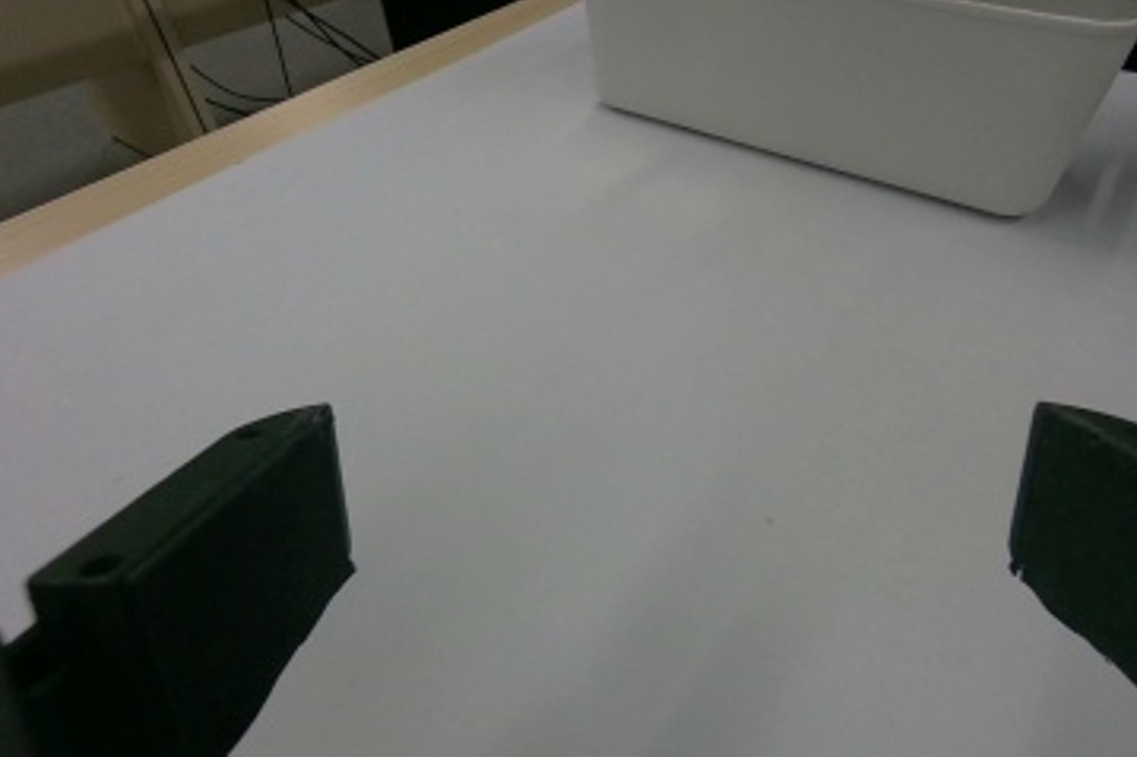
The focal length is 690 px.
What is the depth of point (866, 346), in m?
0.283
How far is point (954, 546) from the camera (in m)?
0.218
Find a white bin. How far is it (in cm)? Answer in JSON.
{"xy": [929, 93], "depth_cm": 31.9}
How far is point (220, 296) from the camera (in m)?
0.308
